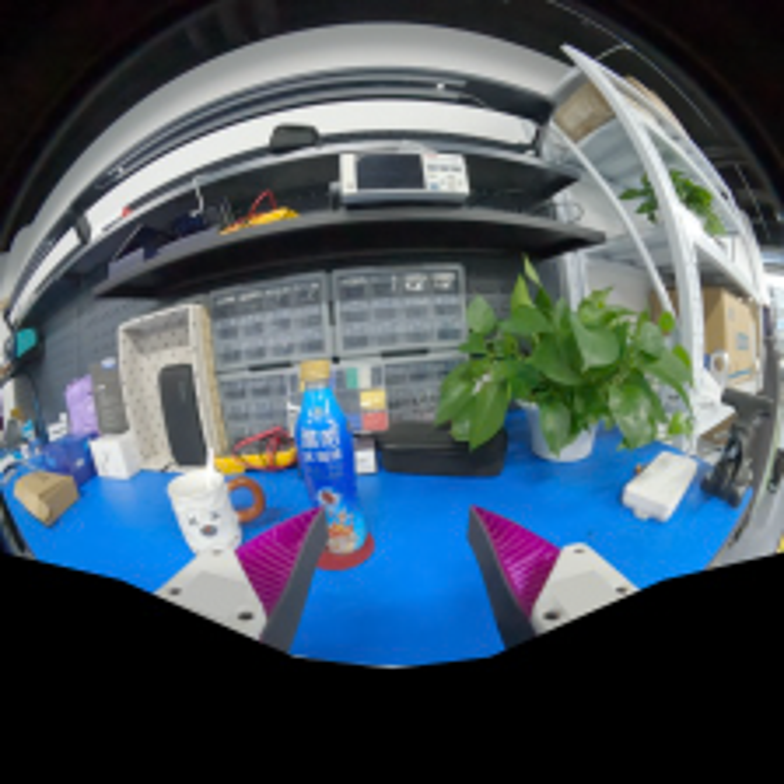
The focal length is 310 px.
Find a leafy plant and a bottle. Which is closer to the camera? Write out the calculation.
Leafy plant: at (593, 362), depth: about 24.7 cm
Bottle: at (323, 446), depth: about 28.2 cm
Comparison: 24.7 < 28.2
Answer: leafy plant
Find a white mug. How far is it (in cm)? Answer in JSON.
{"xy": [201, 509], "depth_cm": 27.1}
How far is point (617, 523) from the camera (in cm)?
28.4
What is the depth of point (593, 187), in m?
0.737
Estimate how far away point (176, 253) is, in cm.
42.6
